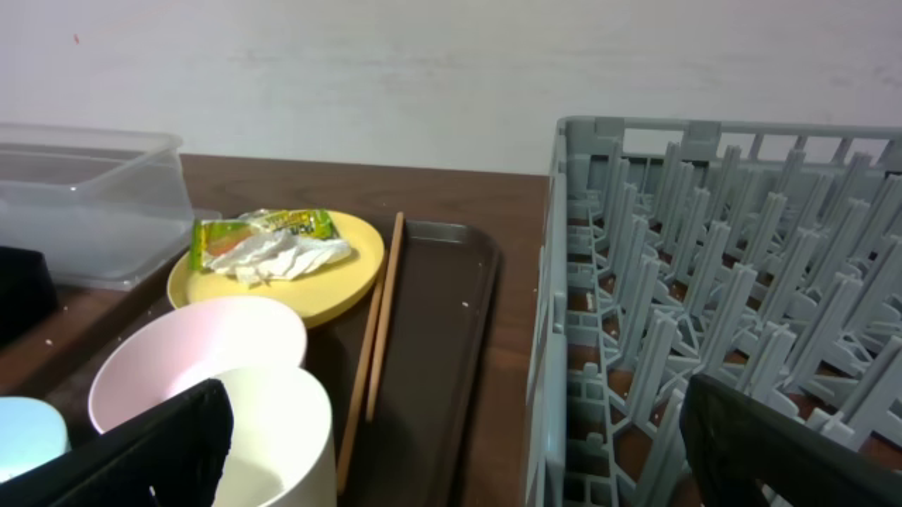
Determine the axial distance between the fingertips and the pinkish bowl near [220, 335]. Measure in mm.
188

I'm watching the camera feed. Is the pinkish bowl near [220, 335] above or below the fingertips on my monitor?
above

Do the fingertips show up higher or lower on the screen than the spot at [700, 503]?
higher

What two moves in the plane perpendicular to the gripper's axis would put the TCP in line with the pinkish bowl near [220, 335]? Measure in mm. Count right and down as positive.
-157, 112

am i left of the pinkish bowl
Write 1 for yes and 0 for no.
0

